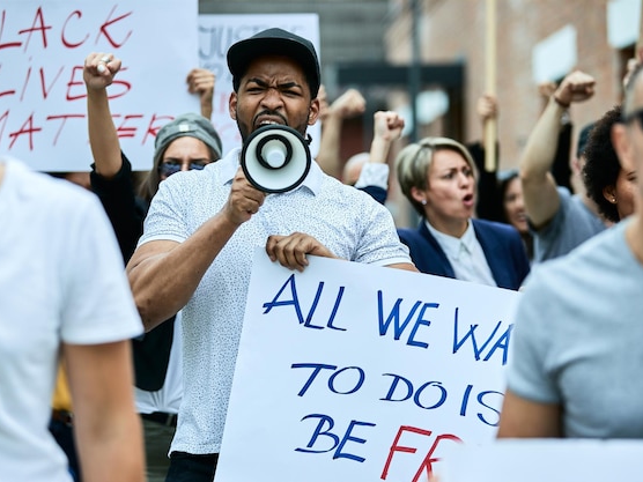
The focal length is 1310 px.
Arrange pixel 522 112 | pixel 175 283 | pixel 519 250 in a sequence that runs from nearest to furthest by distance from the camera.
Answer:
pixel 175 283 → pixel 519 250 → pixel 522 112

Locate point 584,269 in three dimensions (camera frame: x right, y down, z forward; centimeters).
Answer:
(47, 5, 235)

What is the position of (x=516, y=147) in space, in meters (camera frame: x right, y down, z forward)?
(2.53, -1.22, 17.02)

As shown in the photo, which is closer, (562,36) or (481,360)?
(481,360)

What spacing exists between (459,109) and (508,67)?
5391 mm

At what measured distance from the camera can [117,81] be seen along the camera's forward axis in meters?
5.66

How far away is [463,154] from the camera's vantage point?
589cm

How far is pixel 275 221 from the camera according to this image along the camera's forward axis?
11.5 feet

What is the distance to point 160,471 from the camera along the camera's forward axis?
19.8ft

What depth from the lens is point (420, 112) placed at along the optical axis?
26273 mm

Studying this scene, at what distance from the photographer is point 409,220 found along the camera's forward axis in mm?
18755

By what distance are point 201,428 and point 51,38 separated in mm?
2697

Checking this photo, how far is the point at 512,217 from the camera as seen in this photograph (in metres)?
7.61

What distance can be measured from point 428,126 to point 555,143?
21.0m

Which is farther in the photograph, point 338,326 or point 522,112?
point 522,112

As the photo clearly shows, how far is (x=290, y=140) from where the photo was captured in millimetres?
3283

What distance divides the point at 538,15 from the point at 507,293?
12510 mm

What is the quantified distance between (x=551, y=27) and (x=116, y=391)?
43.5ft

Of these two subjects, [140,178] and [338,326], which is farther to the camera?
[140,178]

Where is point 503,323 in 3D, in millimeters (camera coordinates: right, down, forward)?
(514, 232, 3695)

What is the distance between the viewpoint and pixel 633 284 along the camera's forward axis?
2299mm

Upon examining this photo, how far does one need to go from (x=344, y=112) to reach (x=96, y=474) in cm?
433

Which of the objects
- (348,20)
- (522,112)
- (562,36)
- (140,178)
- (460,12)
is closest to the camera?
(140,178)
